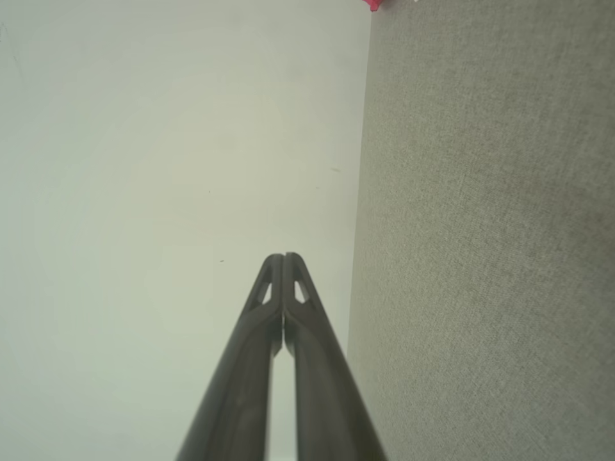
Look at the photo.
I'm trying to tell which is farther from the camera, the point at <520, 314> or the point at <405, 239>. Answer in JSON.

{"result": "point at <405, 239>"}

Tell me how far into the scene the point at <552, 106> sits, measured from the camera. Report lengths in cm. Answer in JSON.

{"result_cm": 14.2}

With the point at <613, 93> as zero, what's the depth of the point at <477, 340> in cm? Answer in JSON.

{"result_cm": 7.3}

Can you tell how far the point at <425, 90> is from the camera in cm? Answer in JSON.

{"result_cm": 25.2}

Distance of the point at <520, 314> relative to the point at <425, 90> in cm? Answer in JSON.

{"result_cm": 17.8}

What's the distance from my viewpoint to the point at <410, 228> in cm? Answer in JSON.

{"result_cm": 27.7}

